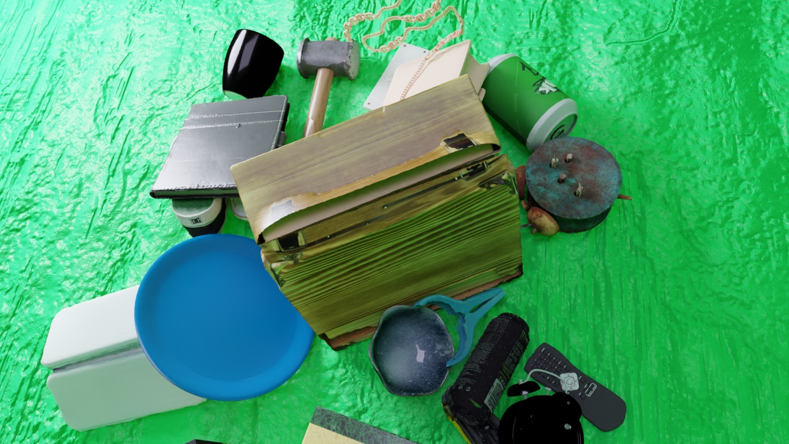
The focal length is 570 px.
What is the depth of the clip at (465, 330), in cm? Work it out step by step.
Edge pixels: (500, 288), (447, 366)
Real span ≈ 11.5 cm
Span in the image = √((500 - 447)² + (366 - 288)²) = 94 px
Depth = focal length × real span / span in the image = 570 × 11.5 / 94 = 69.7 cm
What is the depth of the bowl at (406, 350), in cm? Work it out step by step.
Edge pixels: (411, 306), (411, 396)
Real span ≈ 11.0 cm
Span in the image = 396 - 306 = 90 px
Depth = focal length × real span / span in the image = 570 × 11.0 / 90 = 69.7 cm
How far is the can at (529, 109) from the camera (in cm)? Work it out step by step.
Edge pixels: (488, 61), (568, 134)
Real span ≈ 15.3 cm
Span in the image = √((568 - 488)² + (134 - 61)²) = 108 px
Depth = focal length × real span / span in the image = 570 × 15.3 / 108 = 80.8 cm
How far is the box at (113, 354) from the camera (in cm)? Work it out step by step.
Edge pixels: (53, 318), (205, 399)
Real span ≈ 22.5 cm
Span in the image = √((205 - 53)² + (399 - 318)²) = 172 px
Depth = focal length × real span / span in the image = 570 × 22.5 / 172 = 74.6 cm
